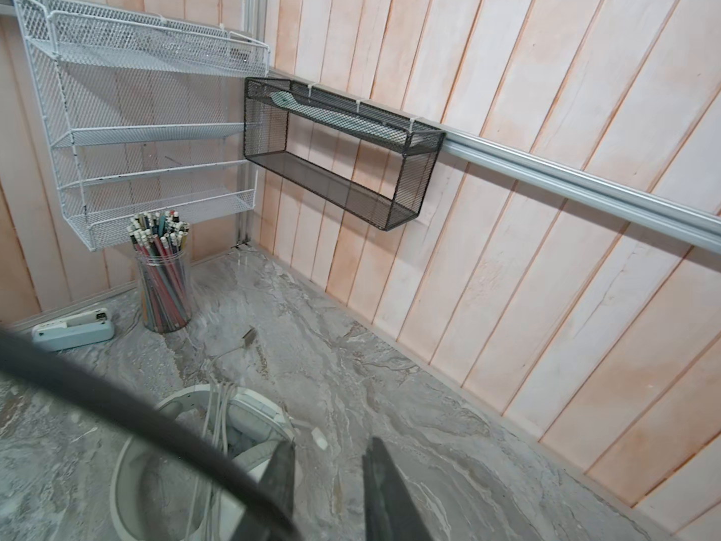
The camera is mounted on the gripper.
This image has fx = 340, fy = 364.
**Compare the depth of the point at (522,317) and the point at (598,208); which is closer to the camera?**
The point at (598,208)

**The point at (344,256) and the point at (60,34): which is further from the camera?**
The point at (344,256)

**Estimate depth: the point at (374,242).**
~69.6 cm

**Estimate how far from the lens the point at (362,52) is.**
~58.7 cm

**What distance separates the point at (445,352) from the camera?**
~67.4 cm

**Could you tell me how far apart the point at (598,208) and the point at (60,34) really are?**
~68.3 cm

